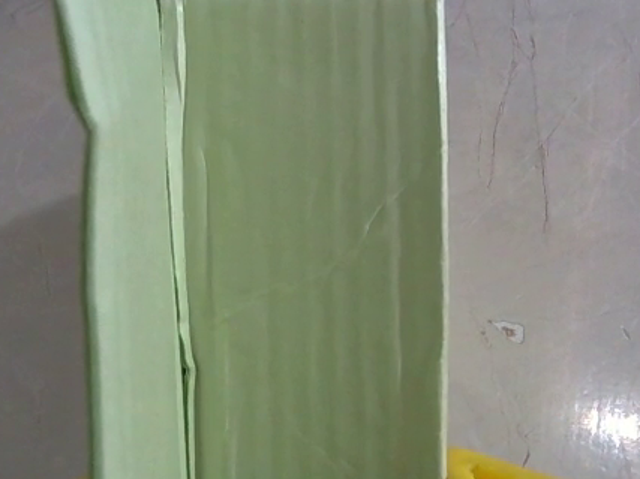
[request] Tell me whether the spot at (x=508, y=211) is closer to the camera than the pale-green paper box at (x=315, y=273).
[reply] no
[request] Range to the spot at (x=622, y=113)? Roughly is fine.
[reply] 18cm
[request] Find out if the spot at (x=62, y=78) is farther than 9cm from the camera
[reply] yes
